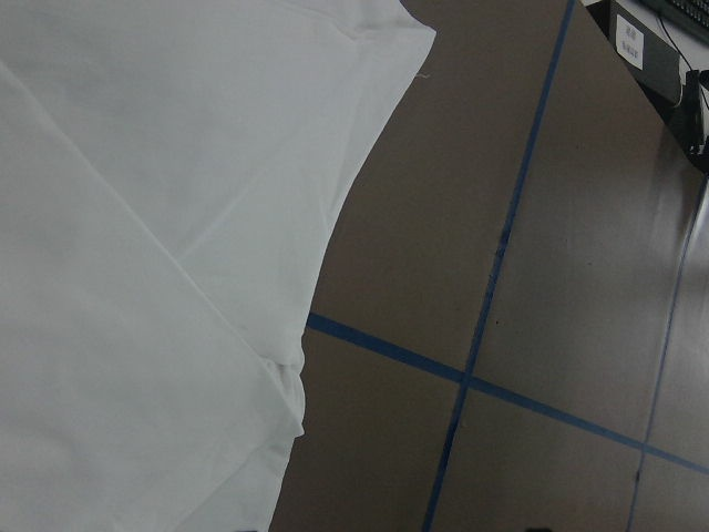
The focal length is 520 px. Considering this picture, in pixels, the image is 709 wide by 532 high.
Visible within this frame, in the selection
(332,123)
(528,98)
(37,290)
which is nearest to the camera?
(37,290)

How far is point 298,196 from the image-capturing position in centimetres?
31.6

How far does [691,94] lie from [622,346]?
0.478 metres

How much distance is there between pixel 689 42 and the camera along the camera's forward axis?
96.6 cm

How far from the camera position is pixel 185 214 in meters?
0.271

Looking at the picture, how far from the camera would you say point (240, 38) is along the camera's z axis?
11.39 inches

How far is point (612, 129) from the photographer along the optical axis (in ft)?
1.890

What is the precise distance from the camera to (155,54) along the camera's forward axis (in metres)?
0.260

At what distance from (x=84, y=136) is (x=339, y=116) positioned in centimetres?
15.3

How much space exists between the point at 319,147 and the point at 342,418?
180mm

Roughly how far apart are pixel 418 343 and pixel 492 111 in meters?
0.207

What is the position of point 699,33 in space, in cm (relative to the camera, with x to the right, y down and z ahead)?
(65.2, -44.5, 96.7)

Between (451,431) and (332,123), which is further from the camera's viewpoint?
(451,431)

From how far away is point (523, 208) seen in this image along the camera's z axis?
473 millimetres

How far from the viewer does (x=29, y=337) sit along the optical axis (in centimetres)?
22.8

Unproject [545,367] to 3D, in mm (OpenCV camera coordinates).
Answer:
(188, 97, 509)

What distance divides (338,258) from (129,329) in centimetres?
13.8

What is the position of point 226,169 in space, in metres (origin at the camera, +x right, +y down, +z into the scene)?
(-0.071, -0.055, 0.285)

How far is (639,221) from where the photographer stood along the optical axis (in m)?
0.633

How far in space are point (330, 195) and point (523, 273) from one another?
0.231 m

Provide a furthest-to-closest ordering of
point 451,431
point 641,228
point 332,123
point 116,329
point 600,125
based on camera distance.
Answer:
point 641,228 > point 600,125 > point 451,431 > point 332,123 > point 116,329

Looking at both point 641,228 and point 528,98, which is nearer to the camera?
point 528,98

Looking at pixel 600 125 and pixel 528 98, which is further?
pixel 600 125
